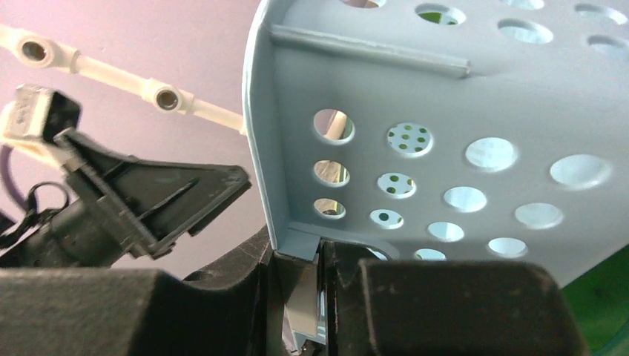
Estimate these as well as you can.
Query: Looking at this photo, what's the depth of the spot at pixel column 70, row 305?
Result: approximately 31 millimetres
Query: If I'm looking through this camera, how far away is the spot at pixel column 83, row 162?
Result: approximately 217 millimetres
Query: What is the distance between the camera and the spot at pixel column 489, row 40?
Result: approximately 66 millimetres
Query: What's the z-distance of the spot at pixel column 79, row 190 from the camera?
Result: approximately 222 millimetres
Query: Which is closest to the camera between the spot at pixel column 257, row 239 and the spot at pixel column 584, row 113?
Result: the spot at pixel column 584, row 113
Query: Say how far the spot at pixel column 79, row 190 is from the spot at pixel column 124, row 202.
Result: approximately 36 millimetres
